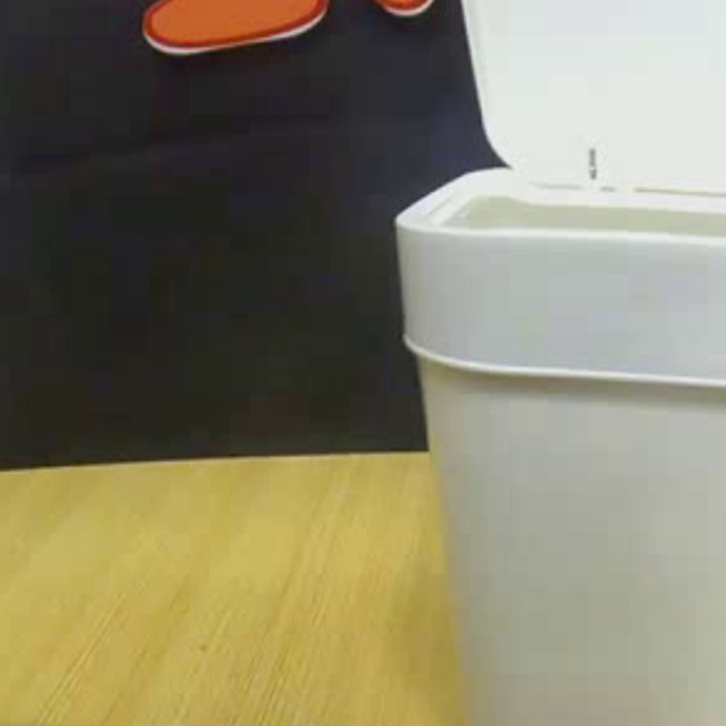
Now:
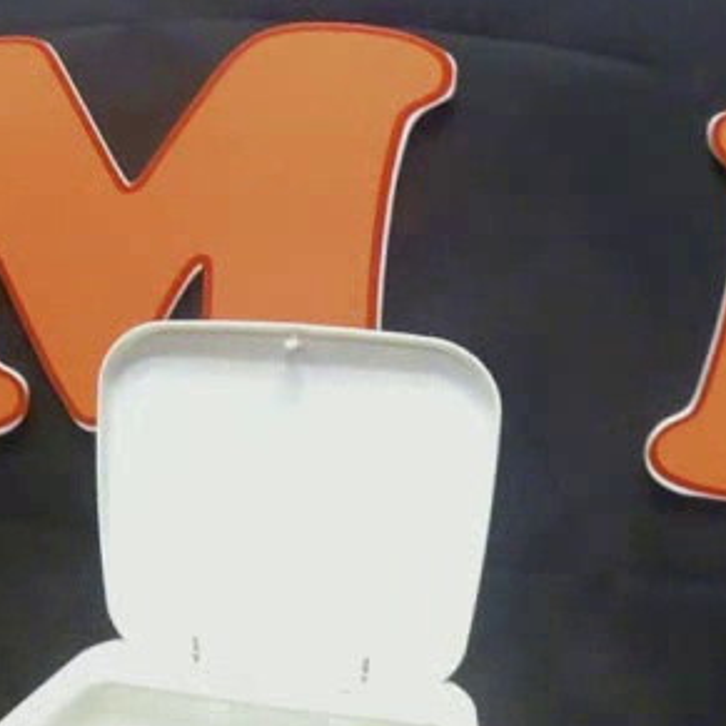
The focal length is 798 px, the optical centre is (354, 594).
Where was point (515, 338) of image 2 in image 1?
out of view
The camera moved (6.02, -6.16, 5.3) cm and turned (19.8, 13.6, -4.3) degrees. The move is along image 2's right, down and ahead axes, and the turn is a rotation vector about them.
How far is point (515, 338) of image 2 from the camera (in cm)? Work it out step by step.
In image 1: out of view, so can't triangulate
Estimated depth ~ 44.9 cm
